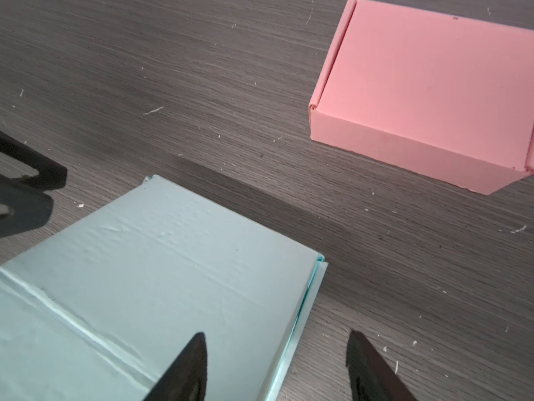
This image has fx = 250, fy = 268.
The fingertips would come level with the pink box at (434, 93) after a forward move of 5.1 in.
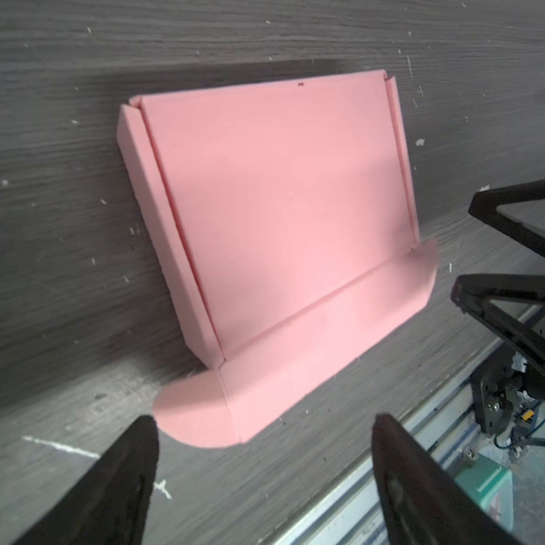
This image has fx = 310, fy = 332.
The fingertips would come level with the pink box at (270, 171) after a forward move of 2.8 in.
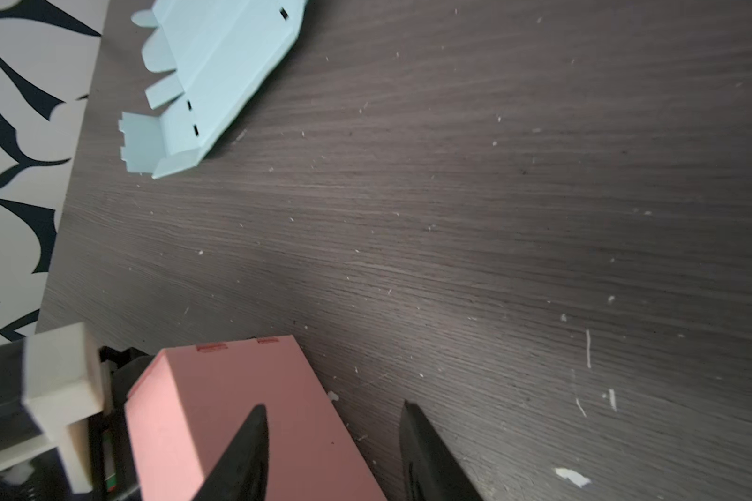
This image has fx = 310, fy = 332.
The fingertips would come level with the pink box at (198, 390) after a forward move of 2.0 in.
